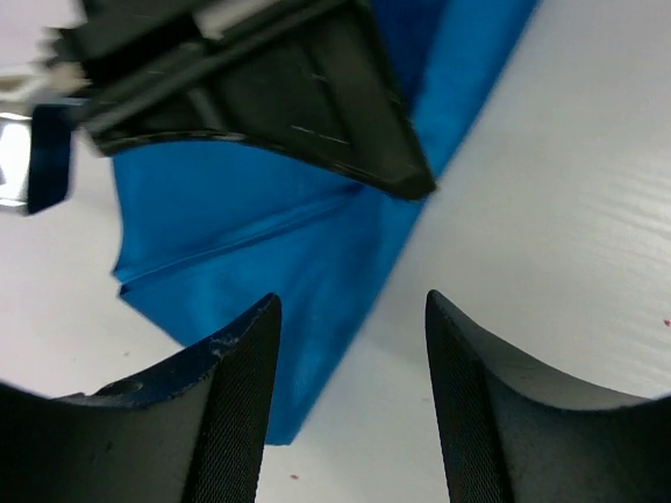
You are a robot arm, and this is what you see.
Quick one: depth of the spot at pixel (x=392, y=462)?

207 mm.

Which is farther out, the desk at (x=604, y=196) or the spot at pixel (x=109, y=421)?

The desk at (x=604, y=196).

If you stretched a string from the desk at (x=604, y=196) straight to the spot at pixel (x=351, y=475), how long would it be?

166 mm.

